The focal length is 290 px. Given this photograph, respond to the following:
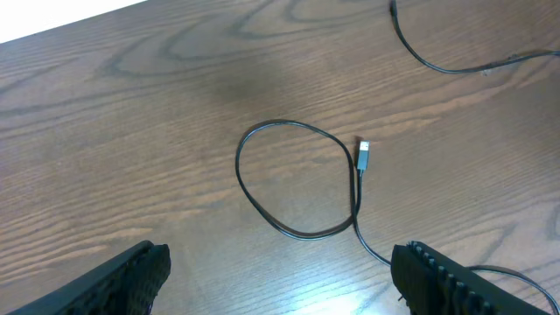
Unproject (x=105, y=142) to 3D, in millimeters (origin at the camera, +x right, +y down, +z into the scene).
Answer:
(-254, -23, 406)

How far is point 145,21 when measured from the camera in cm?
44.9

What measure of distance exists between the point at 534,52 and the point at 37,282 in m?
0.811

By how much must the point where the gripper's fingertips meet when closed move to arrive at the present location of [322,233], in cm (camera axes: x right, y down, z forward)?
(5.6, 7.0, 29.6)

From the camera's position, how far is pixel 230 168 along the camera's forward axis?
0.405m

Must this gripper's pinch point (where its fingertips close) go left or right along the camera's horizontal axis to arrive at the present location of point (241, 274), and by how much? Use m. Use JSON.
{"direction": "left", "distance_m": 0.054}

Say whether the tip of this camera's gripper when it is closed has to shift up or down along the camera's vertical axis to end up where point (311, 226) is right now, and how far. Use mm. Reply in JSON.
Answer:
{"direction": "down", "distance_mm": 61}

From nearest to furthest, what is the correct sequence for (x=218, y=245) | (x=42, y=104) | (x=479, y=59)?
1. (x=218, y=245)
2. (x=42, y=104)
3. (x=479, y=59)

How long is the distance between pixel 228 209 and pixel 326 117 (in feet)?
0.640

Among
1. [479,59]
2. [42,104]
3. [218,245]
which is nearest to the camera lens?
[218,245]

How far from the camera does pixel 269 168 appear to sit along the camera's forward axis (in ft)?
1.335

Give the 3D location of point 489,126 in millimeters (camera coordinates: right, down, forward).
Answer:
(319, -48, 433)

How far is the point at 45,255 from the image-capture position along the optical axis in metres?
0.372

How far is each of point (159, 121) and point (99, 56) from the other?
0.480 ft

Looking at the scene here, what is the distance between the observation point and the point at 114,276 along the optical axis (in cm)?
7.0

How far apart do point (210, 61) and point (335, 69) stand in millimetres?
195

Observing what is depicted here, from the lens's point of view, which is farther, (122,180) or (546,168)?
(546,168)

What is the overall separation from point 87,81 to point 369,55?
1.433 ft

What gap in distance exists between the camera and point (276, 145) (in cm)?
41.4

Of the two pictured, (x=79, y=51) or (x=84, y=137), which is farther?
(x=79, y=51)

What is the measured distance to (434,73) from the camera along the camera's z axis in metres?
0.448

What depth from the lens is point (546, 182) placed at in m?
0.418

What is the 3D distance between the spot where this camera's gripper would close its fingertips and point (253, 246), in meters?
0.304

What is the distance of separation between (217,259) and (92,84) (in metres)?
0.320

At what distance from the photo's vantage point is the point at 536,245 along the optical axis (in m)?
0.399

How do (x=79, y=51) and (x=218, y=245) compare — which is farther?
(x=79, y=51)

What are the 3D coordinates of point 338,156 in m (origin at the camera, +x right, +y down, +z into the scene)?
(0.081, -0.002, 0.414)
